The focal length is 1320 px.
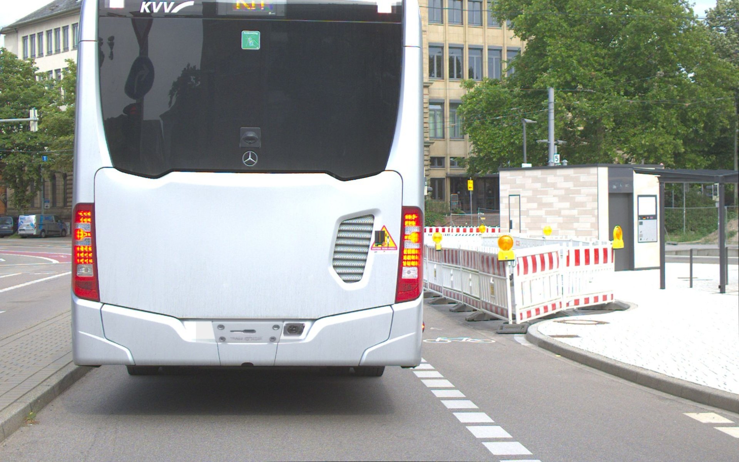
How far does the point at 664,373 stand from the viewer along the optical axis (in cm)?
1228

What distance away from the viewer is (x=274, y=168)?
29.9 feet

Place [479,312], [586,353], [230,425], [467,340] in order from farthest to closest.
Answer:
[479,312] > [467,340] > [586,353] > [230,425]

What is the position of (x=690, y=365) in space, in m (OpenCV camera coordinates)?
(3.19, 1.36, 13.01)

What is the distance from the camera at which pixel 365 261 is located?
30.2 feet

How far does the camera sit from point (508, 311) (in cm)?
1856

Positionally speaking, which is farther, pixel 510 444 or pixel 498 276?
pixel 498 276

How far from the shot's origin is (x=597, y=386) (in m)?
12.0

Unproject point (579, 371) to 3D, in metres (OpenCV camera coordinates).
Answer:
(2.13, 1.45, 13.23)

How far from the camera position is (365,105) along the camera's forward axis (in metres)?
9.23

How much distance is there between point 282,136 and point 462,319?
11306 mm

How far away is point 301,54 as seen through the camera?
9.15 m

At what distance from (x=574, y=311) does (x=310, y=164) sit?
431 inches

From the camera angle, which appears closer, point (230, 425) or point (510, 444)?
point (510, 444)

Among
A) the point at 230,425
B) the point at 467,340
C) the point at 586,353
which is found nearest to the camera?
the point at 230,425

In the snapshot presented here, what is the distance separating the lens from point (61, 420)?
9.50 meters

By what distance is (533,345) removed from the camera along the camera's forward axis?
52.5 ft

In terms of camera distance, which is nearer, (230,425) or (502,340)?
(230,425)

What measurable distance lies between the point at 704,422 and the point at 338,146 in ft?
11.3

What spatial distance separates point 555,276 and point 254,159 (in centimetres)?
1021

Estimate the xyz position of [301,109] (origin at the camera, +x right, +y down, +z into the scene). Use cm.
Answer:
(-45, -80, 913)

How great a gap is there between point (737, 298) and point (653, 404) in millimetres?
14620

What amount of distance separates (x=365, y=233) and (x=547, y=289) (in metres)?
9.55
